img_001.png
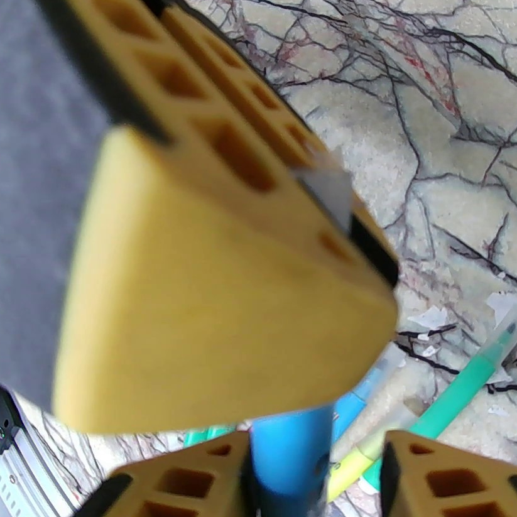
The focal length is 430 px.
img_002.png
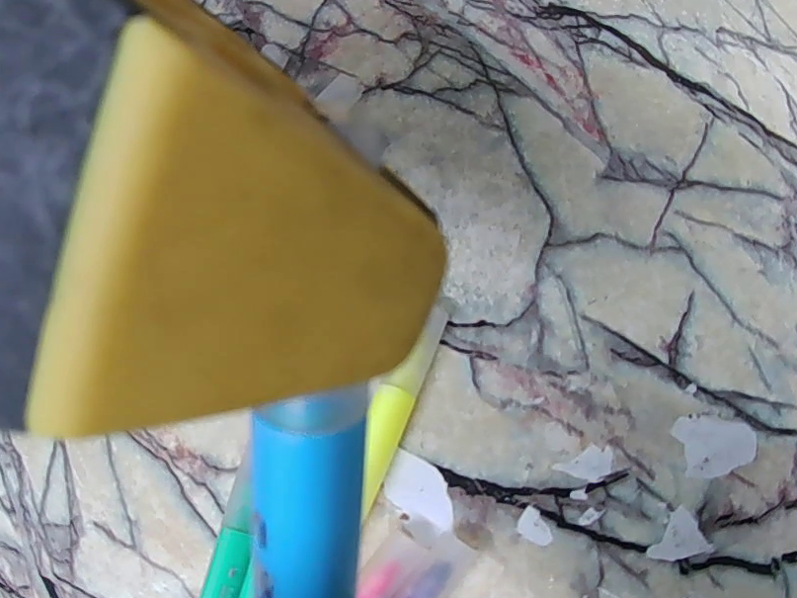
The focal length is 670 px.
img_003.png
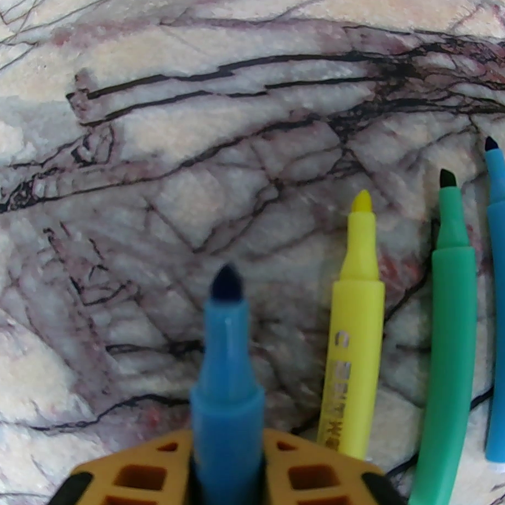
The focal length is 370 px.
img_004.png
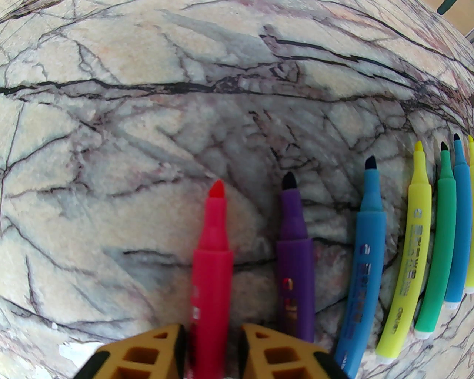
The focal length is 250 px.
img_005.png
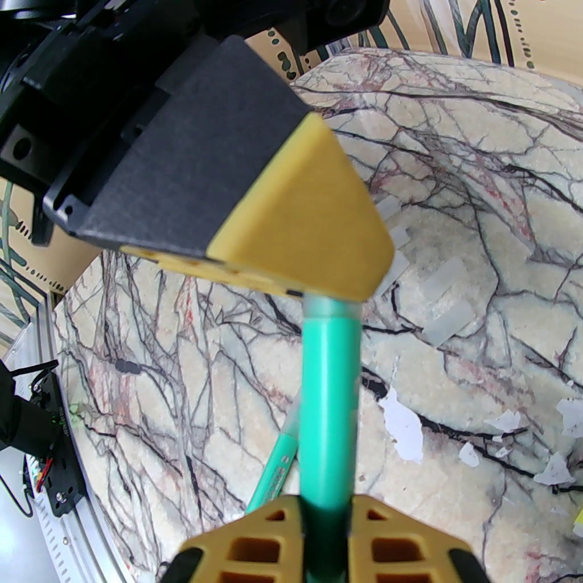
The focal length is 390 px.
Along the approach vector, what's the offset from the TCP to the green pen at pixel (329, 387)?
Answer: 7 millimeters
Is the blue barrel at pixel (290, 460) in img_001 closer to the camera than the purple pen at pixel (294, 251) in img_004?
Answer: yes
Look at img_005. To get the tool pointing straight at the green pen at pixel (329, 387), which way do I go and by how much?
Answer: 2 millimeters to the left; 29 millimeters up
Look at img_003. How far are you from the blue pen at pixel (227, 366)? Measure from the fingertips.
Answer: 38 millimeters
